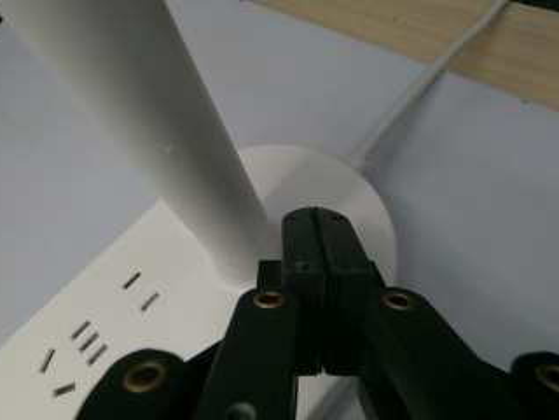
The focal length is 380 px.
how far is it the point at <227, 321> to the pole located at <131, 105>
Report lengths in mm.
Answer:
80 millimeters
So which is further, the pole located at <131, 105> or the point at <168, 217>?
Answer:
The point at <168, 217>
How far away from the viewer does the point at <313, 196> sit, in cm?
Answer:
14.3 centimeters
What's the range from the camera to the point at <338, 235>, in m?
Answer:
0.089 meters
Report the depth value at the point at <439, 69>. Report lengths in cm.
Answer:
19.5 centimeters
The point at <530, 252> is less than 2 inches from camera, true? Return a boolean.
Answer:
False
